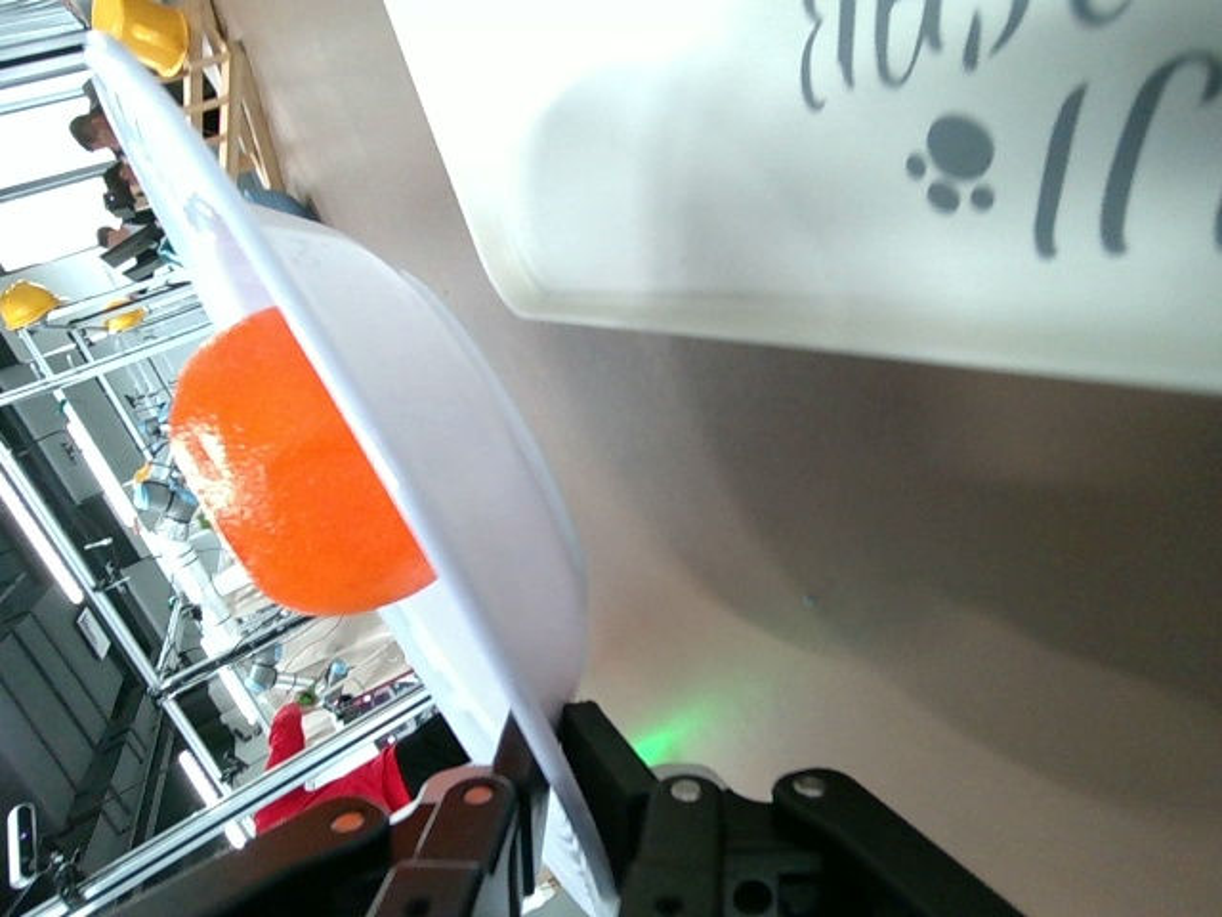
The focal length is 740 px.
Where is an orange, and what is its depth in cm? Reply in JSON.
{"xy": [273, 463], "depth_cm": 14.5}
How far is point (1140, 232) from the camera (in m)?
0.12
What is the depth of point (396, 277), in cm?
13.7
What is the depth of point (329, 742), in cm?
136.4
